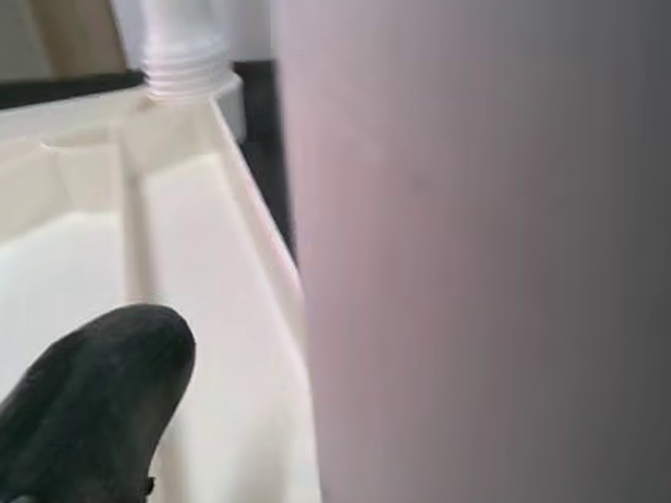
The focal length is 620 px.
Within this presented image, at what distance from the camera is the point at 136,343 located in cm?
8.2

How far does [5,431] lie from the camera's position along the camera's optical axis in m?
0.06

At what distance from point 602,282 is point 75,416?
53mm

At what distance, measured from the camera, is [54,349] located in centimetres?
7.8

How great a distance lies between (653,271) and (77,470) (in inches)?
2.18

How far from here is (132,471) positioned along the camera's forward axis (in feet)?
0.23

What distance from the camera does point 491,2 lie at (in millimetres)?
37

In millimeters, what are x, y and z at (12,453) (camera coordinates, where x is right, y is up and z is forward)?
(-32, -20, 59)

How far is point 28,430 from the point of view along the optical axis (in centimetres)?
6.2

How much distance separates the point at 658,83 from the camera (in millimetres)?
39

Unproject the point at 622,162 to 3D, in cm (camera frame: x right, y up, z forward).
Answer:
(1.9, 0.6, 4.1)

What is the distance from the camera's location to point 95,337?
81mm

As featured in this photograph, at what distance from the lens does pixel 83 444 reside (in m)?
0.06

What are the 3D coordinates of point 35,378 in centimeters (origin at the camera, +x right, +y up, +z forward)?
(-3.5, -1.5, 7.2)
